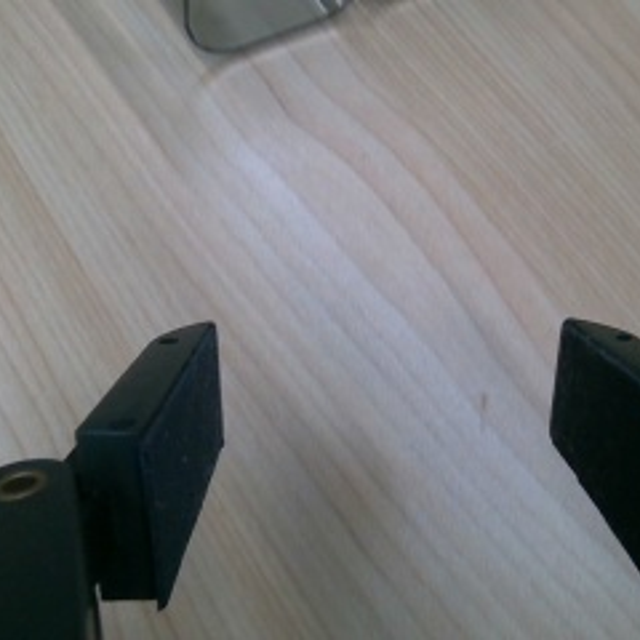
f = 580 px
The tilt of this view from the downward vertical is 21°.
